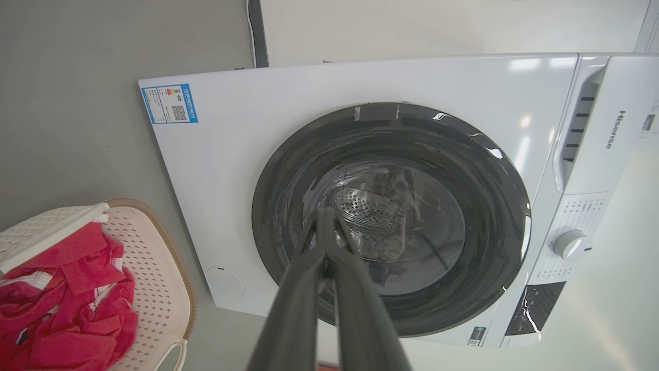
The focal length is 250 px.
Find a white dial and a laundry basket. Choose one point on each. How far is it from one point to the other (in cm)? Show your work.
White dial: pixel (570, 245), depth ~ 40.0 cm
Laundry basket: pixel (166, 299), depth ~ 41.3 cm
Offset in the image plane ~ 68.0 cm
Depth offset = 41.3 - 40.0 = 1.3 cm
Distance = sqrt(offset in the image plane**2 + depth offset**2) = sqrt(68.0**2 + 1.3**2) = 68.0 cm
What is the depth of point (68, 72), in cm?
34.2
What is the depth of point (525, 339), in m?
0.506
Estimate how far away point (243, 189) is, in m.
0.470
